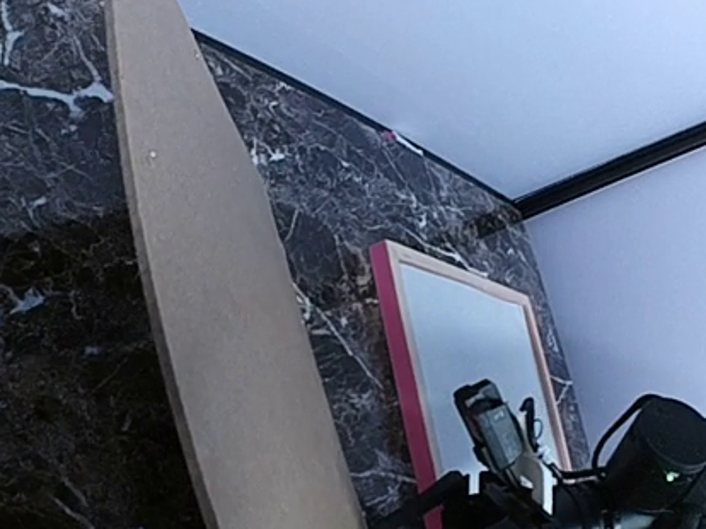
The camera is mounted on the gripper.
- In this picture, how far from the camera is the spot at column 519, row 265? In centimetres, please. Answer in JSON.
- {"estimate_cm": 84.3}
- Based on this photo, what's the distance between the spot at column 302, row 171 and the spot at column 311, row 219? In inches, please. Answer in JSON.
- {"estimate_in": 1.8}
